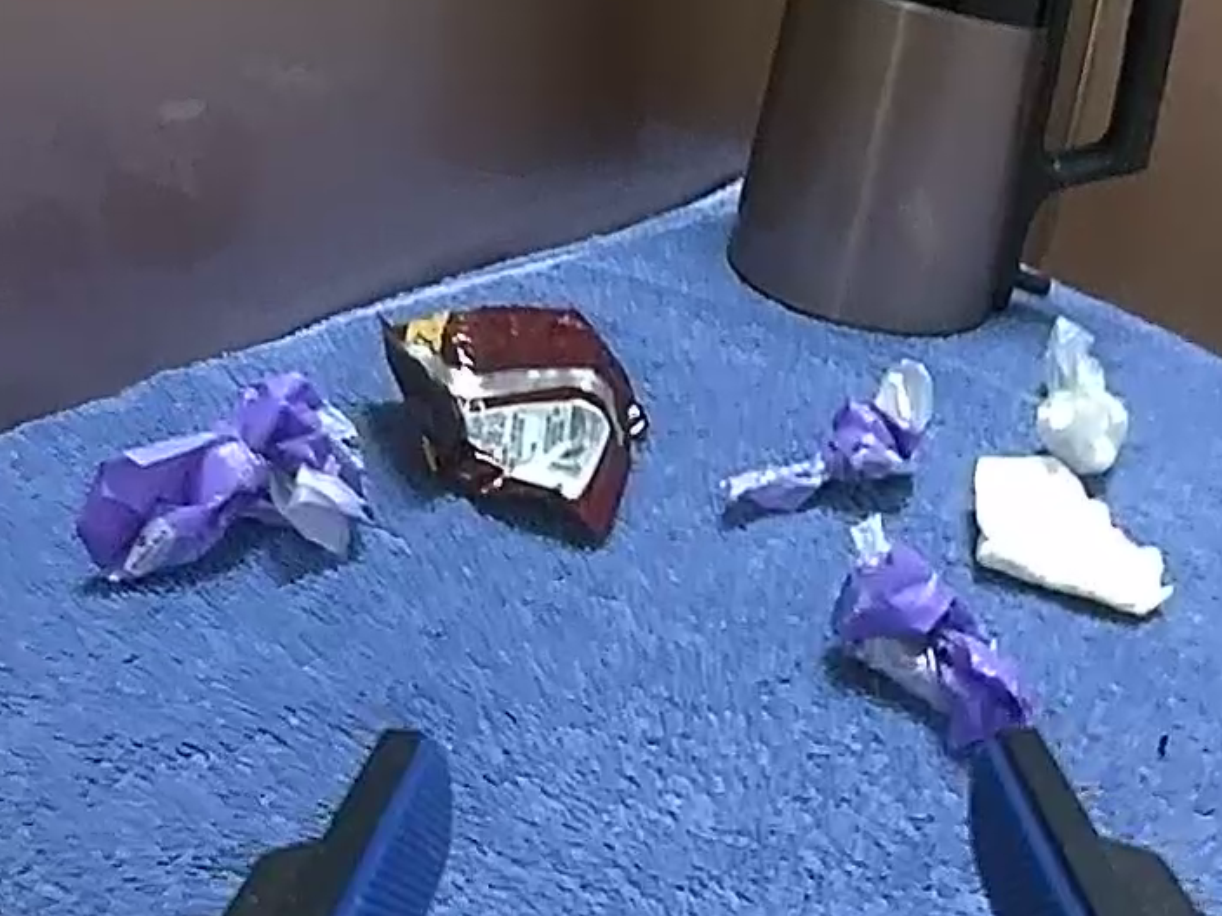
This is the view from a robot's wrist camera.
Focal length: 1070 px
1. In a re-render with exponential distance fog, which would show weaker contrast, the purple wrapper seen at (x=162, y=508) or the steel thermos jug?
The steel thermos jug
2. When the steel thermos jug is dragged toward the photo's centre, which side of it leads, right or left?
Left
3. If held right in front of the wrist camera, which would block more of the view, the red snack wrapper seen at (x=529, y=414) or the steel thermos jug?
The steel thermos jug
4. In a top-to-bottom list of what's in the photo, would the red snack wrapper seen at (x=529, y=414) be placed after the steel thermos jug?
Yes
5. Should the robot plan a wider path for the white tissue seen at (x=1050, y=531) than for the steel thermos jug?
No
6. Measuring x from the photo's centre, increasing to the left, is the white tissue's horizontal error negative or positive?
Negative
